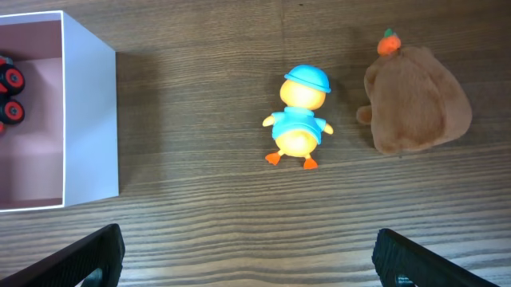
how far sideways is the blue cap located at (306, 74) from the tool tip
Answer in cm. 6 centimeters to the right, more or less.
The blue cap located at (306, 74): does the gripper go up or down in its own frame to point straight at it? The gripper should go up.
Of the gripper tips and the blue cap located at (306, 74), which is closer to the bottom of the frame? The gripper tips are closer to the bottom edge than the blue cap located at (306, 74).
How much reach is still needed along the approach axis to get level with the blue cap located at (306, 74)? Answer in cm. Around 21 centimeters forward.
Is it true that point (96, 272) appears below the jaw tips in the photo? Yes.
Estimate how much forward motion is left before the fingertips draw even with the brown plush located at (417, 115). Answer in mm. About 161 millimeters.
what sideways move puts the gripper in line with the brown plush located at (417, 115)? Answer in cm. My estimate is 15 centimeters to the right.
